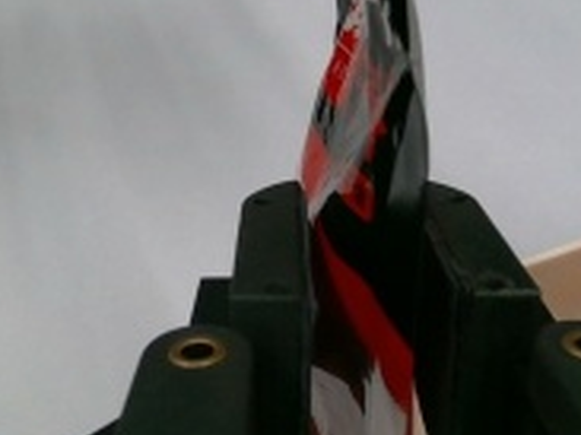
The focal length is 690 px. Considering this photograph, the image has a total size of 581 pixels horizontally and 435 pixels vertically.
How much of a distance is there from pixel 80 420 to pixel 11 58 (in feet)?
0.810

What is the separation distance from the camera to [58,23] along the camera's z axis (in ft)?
1.422

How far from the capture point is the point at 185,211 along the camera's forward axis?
1.059 ft

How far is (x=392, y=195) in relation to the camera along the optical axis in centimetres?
7.8

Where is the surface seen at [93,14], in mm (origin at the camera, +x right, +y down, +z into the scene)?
(-126, -130, 438)

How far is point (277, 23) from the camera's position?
41.4 cm

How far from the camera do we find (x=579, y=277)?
0.775ft

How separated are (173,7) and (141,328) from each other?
0.234 m

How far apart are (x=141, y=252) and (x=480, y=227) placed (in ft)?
0.782

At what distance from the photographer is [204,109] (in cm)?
36.9

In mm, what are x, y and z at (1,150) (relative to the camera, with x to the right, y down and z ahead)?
(-151, -35, 361)

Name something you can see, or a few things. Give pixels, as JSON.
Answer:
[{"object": "packet", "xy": [363, 80]}]

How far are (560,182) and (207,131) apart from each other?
0.572 ft

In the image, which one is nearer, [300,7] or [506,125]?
[506,125]

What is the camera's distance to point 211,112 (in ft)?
1.204

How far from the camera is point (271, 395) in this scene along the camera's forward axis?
0.077m

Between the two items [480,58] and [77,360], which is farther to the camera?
[480,58]

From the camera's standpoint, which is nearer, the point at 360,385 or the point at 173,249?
the point at 360,385
